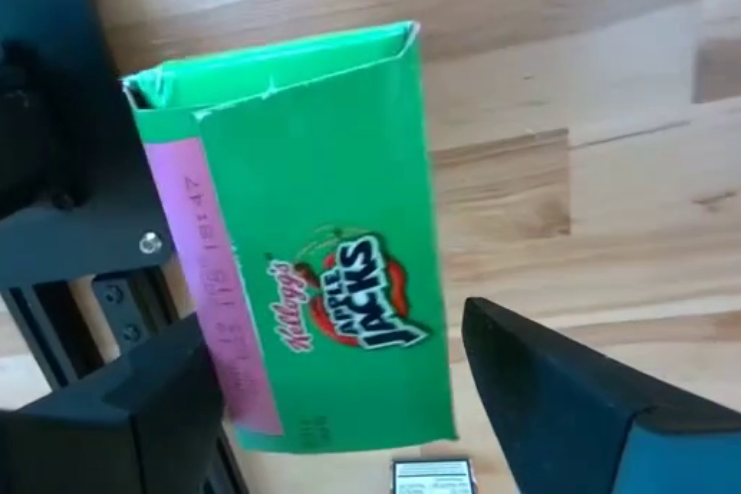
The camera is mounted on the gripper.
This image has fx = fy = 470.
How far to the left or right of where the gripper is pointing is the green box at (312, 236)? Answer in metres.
Left: 0.010 metres
